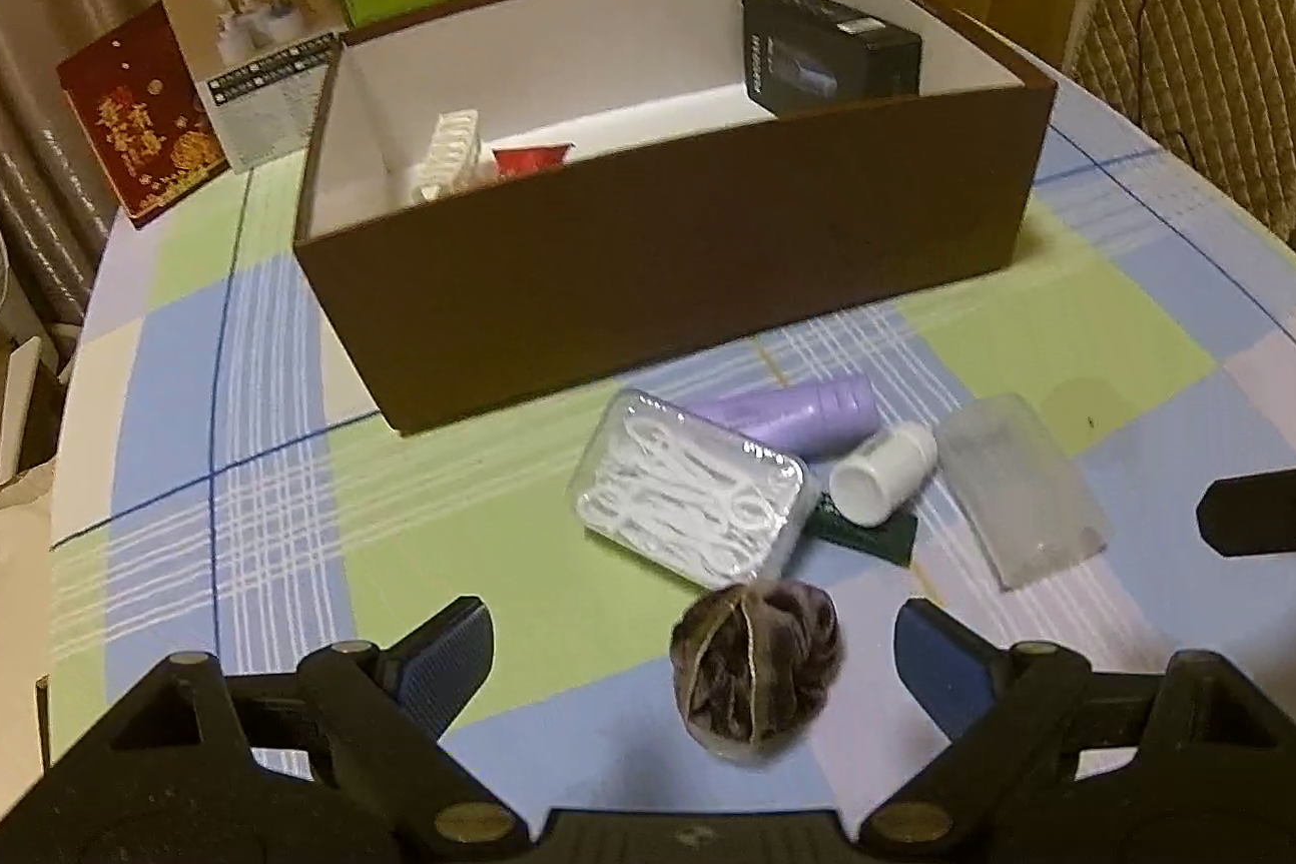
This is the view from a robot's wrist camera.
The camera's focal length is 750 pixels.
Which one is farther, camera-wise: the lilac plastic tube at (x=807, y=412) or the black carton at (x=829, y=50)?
black carton
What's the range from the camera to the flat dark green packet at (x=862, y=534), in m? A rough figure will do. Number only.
0.28
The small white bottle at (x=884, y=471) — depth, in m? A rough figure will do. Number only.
0.27
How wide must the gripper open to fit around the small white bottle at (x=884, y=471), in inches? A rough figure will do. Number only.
1
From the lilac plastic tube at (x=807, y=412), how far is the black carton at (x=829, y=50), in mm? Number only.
239
